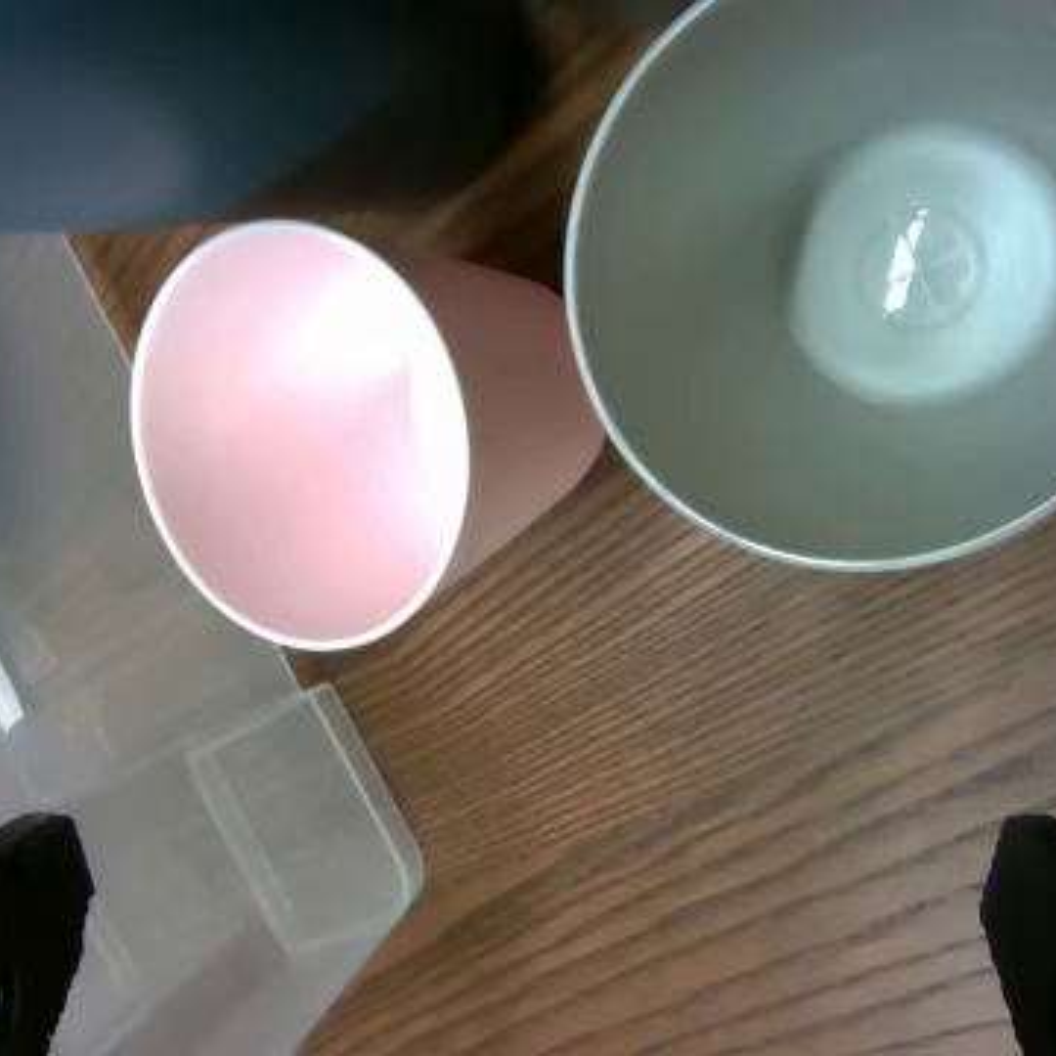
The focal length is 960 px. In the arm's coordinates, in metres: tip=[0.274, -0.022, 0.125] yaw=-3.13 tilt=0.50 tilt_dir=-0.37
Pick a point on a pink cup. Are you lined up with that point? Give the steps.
Pink cup: pixel (365, 420)
Where the gripper would land: (801, 548)
Gap right in the picture ≈ -0.093 m
Gap up in the picture ≈ 0.027 m
Picture right, in the arm's axes = (cos(yaw), sin(yaw)) = (cos(-3.13), sin(-3.13)) = (-1.000, -0.012)
Picture up, in the arm's axes = (-sin(yaw), cos(yaw)) = (0.012, -1.000)
Move = gap right * picture right + gap up * picture up = -0.093 * (-1.000, -0.012) + 0.027 * (0.012, -1.000) = (0.093, -0.026) m
Goal = tip + move = (0.274, -0.022) + (0.093, -0.026) = (0.367, -0.048) m
Distance to move = sqrt(0.093^2 + (-0.026)^2) = 0.097 m
Lined up (within 0.02 m)? 0.097 >= 0.02, so no
